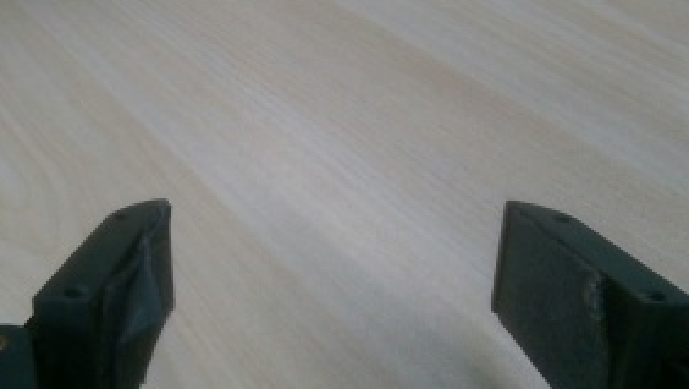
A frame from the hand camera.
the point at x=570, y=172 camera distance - 151 mm
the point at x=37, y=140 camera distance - 178 mm
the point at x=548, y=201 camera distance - 147 mm
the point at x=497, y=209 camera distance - 148 mm
